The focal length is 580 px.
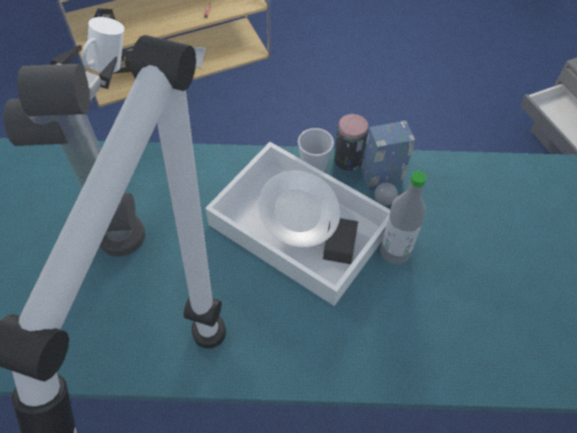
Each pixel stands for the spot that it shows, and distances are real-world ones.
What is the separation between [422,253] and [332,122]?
4.481 feet

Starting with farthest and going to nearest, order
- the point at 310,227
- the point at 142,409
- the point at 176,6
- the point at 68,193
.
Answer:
1. the point at 176,6
2. the point at 142,409
3. the point at 68,193
4. the point at 310,227

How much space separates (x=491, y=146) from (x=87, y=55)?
1874mm

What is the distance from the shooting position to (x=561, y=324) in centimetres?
132.3

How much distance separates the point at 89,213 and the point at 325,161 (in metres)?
0.924

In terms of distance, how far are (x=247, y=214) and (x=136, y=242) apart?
283mm

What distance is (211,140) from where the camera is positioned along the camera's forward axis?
2.613 metres

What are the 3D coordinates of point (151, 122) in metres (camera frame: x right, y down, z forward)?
(-0.164, -0.112, 0.690)

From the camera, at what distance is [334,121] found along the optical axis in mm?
2681

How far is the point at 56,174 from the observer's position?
5.088 feet

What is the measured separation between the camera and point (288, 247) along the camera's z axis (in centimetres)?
142.7

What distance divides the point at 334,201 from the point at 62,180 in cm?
72.3

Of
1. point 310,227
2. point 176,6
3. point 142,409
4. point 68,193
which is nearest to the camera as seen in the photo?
point 310,227

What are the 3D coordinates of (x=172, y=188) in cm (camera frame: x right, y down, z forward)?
(-17.6, -4.2, 87.8)

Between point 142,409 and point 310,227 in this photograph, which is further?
point 142,409

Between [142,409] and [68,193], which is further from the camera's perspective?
[142,409]

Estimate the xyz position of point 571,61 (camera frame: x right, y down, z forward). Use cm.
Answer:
(113.4, -62.0, 230.8)

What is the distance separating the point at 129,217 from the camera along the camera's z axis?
4.350ft

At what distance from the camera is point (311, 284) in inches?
52.70

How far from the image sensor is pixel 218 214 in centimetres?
139.4

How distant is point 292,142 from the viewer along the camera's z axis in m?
2.610

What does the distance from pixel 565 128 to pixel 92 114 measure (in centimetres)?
206.8
